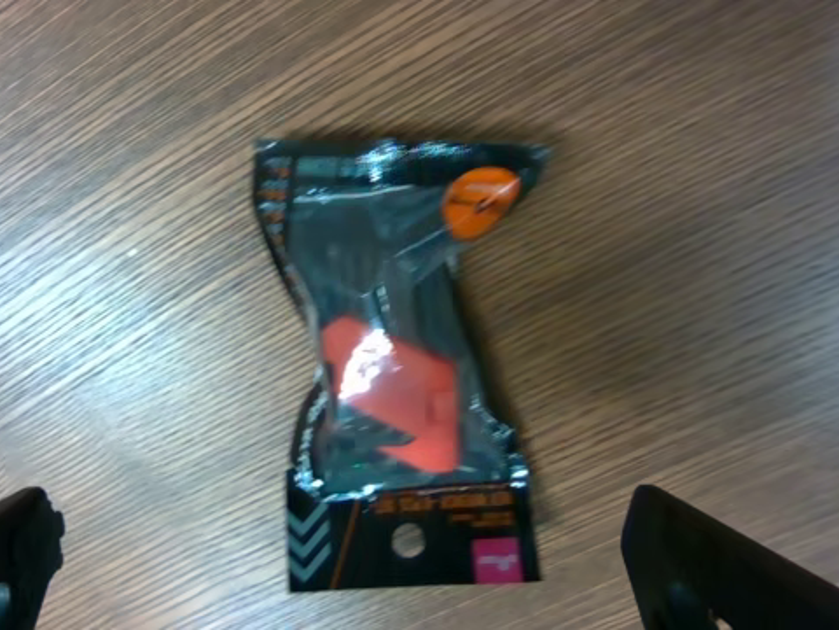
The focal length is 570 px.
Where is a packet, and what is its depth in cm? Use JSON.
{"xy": [408, 489], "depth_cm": 18.6}
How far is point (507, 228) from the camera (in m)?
0.173
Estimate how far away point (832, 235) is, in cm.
16.9
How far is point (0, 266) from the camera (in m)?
0.184
